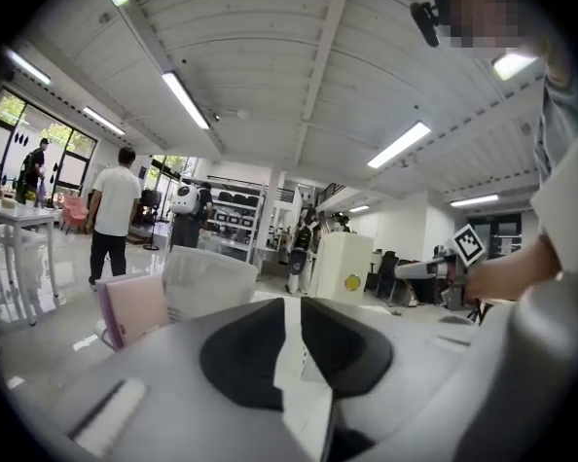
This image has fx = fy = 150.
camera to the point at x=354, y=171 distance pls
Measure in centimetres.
335.9 centimetres
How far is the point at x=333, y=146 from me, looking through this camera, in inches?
101.5 inches
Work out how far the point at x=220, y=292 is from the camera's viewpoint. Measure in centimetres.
56.8 centimetres
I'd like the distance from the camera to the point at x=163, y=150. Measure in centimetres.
312.5 centimetres
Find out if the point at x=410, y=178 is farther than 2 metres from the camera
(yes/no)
yes
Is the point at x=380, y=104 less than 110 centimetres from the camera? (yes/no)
no
